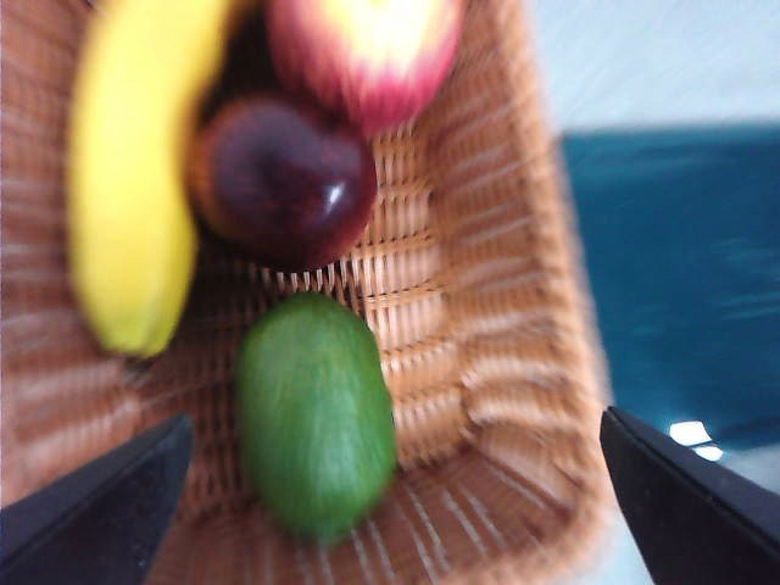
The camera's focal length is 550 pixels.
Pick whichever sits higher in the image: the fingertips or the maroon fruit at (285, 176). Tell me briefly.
The maroon fruit at (285, 176) is higher in the image.
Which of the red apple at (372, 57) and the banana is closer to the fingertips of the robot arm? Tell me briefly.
Go with the red apple.
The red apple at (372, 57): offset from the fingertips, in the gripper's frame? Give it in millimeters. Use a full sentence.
You'd move 10 mm to the left, 80 mm up and 96 mm forward.
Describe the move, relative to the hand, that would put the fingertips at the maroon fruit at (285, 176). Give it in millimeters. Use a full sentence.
Go 37 mm to the left, 44 mm up and 75 mm forward.
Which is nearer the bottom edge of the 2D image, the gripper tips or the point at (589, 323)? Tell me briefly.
The gripper tips are closer to the bottom edge than the point at (589, 323).
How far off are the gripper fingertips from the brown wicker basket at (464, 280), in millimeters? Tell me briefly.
It measures 127 mm.
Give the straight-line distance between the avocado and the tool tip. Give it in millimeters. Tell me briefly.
About 56 mm from the avocado.
